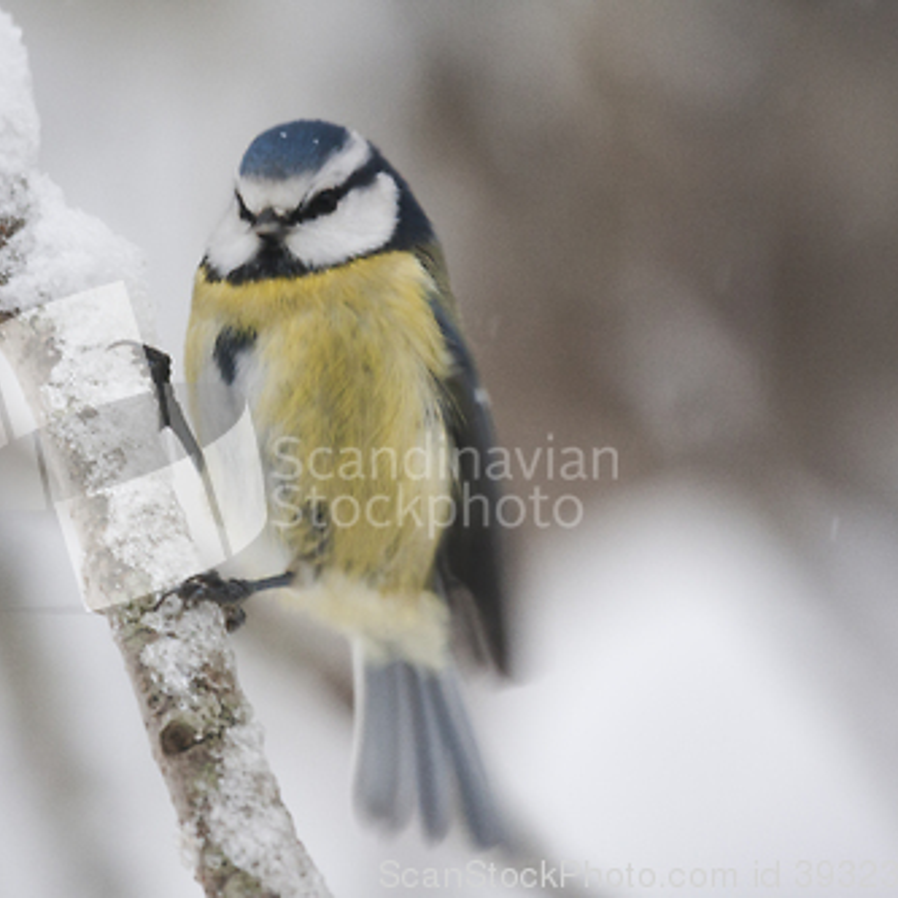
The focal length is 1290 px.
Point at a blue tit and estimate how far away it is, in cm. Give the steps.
Position in the image: (360, 451)
Edge pixels: (289, 122), (446, 829)
Apparent size = √((446 − 289)² + (829 − 122)²) = 724 px
Physical size ≈ 11.0 cm
Depth = focal length × physical size / apparent size = 1290 × 11.0 / 724 = 19.6 cm
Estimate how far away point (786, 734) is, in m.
0.27
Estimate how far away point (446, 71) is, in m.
0.26
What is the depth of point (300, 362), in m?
0.19
